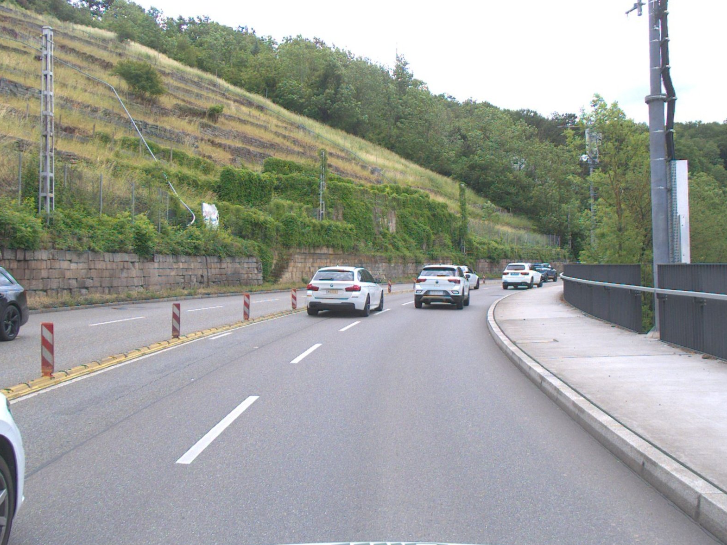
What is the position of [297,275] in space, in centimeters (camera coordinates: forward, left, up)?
(4488, 396, -19)

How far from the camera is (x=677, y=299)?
12.6 metres

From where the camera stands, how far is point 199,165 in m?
46.3

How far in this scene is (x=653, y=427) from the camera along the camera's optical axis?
667 cm

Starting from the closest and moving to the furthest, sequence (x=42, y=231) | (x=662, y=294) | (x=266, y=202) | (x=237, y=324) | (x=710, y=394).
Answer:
1. (x=710, y=394)
2. (x=662, y=294)
3. (x=237, y=324)
4. (x=42, y=231)
5. (x=266, y=202)

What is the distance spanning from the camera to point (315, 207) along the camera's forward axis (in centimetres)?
5509

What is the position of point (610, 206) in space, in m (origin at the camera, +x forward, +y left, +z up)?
(28.74, -9.46, 2.40)

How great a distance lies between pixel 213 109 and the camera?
60.7m

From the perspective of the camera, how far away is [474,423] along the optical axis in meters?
7.70

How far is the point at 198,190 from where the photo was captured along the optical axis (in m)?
43.1

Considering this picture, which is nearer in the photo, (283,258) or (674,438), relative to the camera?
(674,438)

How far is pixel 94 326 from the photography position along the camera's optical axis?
57.5ft

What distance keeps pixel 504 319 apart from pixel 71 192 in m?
16.0

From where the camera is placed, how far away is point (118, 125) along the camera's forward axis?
4510 cm

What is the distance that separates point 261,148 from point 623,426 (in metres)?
60.0

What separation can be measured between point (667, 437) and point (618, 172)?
2131 centimetres

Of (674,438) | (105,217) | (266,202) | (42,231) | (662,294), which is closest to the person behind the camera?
(674,438)

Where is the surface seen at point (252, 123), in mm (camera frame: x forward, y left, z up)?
(69873, 10449, 13288)

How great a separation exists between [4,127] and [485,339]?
24988 mm

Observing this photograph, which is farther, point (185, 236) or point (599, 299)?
point (185, 236)

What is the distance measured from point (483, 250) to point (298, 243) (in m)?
34.3

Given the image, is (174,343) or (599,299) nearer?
(174,343)

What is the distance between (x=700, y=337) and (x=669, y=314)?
4.65ft
